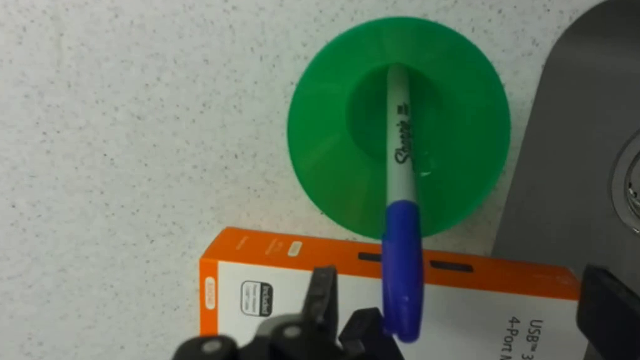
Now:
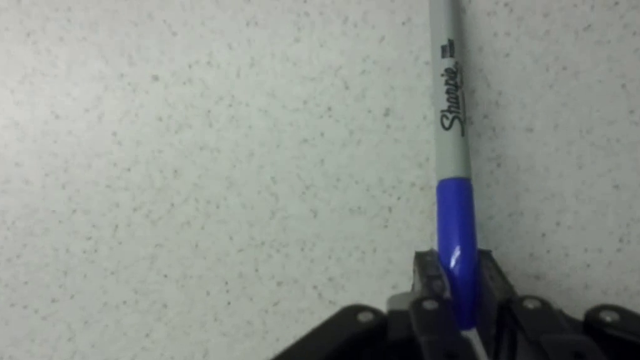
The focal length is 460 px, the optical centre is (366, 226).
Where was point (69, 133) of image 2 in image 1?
out of view
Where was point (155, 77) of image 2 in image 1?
out of view
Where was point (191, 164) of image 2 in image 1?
out of view
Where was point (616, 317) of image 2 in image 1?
on the gripper
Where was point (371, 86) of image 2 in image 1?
out of view
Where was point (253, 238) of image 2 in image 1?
out of view
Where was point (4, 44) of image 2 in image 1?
out of view
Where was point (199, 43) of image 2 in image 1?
out of view
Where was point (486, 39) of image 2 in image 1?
out of view
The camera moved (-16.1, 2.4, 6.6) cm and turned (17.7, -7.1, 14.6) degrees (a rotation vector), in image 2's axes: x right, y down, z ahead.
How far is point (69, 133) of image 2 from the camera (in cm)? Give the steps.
Match in image 1: out of view, so can't triangulate
Depth by eye ~ 20.5 cm
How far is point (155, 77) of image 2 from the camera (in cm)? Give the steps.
Match in image 1: out of view, so can't triangulate
Depth by eye ~ 20.0 cm
